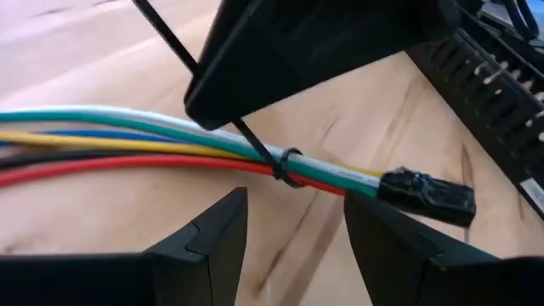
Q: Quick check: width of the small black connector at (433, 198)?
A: 0.6 inches
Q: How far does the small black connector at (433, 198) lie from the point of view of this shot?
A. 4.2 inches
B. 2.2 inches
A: A
